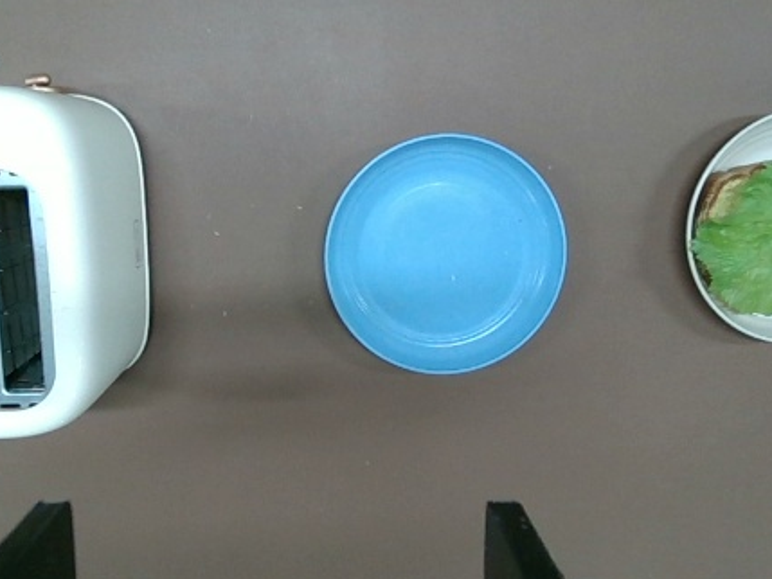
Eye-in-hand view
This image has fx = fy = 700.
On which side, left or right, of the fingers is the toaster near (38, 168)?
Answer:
left
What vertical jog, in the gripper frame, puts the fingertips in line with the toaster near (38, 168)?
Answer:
up by 9.0 cm
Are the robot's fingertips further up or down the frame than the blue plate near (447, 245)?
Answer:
down
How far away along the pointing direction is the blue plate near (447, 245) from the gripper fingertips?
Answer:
42.6 cm
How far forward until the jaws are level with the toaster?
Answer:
26.1 cm
